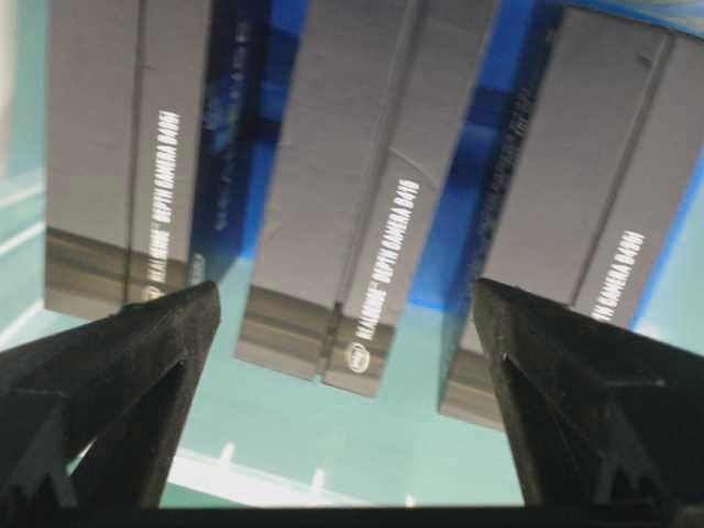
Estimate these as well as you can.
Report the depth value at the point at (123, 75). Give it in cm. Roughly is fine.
23
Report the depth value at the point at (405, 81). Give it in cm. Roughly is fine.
22
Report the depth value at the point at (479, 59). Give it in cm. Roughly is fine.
21
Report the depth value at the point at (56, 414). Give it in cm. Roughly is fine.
9
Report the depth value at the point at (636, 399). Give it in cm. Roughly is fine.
9
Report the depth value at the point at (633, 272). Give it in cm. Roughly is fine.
23
